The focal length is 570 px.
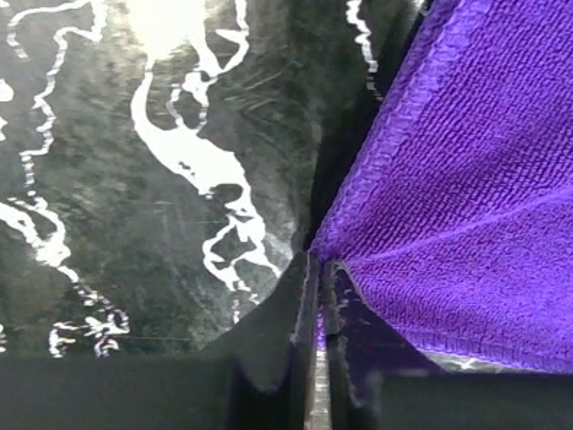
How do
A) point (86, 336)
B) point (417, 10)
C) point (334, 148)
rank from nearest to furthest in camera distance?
point (417, 10)
point (334, 148)
point (86, 336)

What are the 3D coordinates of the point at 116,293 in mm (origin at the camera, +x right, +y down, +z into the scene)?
(-52, 24, 178)

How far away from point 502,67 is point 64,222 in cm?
11.8

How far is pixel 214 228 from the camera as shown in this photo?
156mm

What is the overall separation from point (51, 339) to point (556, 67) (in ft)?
0.57

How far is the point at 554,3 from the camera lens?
10.5 centimetres

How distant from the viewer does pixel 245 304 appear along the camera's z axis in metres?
0.11

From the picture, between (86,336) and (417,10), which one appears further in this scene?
(86,336)

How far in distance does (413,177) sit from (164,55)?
63 millimetres

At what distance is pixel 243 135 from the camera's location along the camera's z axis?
134 millimetres

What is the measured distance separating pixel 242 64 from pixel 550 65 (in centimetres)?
6.6

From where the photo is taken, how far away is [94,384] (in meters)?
0.04

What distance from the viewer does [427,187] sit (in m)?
0.14

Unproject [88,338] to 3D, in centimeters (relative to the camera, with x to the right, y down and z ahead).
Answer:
(-6.6, 4.1, 19.6)

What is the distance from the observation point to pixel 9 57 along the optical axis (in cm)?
12.3

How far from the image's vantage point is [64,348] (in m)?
0.20

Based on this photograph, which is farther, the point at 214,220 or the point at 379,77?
the point at 214,220

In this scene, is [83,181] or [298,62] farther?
[83,181]

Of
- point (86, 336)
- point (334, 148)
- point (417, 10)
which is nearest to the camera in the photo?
point (417, 10)

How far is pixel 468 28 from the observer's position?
10.9cm

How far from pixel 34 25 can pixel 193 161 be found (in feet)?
0.15

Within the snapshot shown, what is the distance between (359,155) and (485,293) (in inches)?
2.36

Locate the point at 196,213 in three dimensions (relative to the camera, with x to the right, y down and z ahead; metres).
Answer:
(-0.024, -0.001, 0.153)
